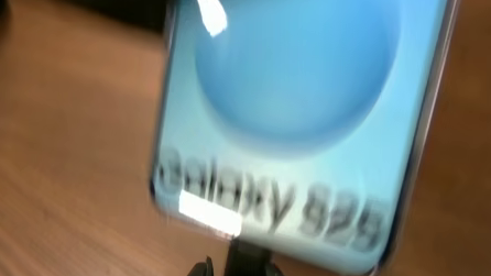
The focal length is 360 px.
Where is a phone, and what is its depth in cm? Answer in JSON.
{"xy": [309, 35], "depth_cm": 8.4}
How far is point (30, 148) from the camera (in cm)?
40.8
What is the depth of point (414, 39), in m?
0.08
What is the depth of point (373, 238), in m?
0.08
